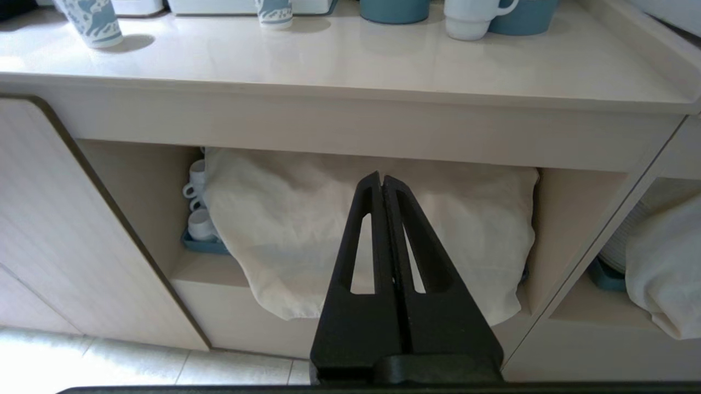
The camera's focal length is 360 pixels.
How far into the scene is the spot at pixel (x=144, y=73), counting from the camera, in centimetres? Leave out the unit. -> 45.5
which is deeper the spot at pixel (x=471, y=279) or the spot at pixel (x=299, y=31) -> spot at pixel (x=471, y=279)
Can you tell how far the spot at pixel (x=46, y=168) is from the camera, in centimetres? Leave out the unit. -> 57.9
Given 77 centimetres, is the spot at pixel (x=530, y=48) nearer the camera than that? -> Yes.
